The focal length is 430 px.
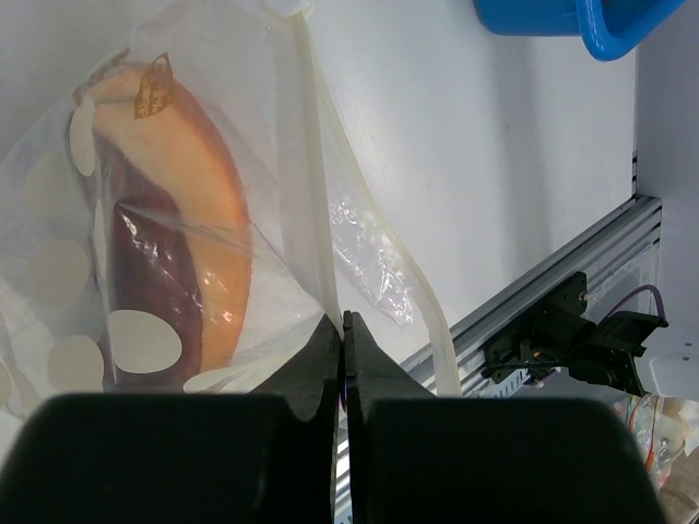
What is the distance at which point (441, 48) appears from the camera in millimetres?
378

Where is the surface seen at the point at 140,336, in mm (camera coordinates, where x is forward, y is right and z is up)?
(262, -131, -44)

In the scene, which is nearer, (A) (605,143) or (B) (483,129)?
(B) (483,129)

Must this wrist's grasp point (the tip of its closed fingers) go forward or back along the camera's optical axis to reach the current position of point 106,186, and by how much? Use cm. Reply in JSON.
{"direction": "forward", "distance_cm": 10.8}

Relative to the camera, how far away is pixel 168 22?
0.269 meters

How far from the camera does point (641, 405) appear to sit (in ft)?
2.528

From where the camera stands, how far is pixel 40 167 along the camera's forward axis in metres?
0.260

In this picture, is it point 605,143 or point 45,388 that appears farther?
point 605,143

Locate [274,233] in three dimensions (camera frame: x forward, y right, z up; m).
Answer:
(0.342, -0.061, 0.026)

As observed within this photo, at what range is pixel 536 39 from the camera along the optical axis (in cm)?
43.6

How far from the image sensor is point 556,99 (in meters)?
0.476

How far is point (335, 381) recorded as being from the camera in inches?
3.46

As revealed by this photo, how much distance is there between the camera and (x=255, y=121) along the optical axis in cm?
31.4

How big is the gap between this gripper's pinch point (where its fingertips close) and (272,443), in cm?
11.8

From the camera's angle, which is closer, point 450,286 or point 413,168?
point 413,168

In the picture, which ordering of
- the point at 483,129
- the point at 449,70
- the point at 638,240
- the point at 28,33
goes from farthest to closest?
the point at 638,240
the point at 483,129
the point at 449,70
the point at 28,33

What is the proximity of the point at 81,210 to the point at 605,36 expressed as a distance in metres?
0.377

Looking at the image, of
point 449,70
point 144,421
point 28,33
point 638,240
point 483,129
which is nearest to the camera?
point 144,421

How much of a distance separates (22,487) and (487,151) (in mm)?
464

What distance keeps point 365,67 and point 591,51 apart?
0.167m

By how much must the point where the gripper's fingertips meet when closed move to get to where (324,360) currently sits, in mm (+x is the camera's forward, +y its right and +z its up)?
(-52, -4, -2)

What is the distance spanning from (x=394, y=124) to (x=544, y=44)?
0.209 m

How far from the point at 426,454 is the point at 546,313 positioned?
58.5 centimetres

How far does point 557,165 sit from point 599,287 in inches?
9.36

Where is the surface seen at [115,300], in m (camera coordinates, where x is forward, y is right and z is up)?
(0.262, -0.146, -0.021)

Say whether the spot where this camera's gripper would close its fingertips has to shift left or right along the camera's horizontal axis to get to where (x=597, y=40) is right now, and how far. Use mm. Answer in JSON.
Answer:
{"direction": "right", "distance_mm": 177}

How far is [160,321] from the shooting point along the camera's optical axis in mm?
261
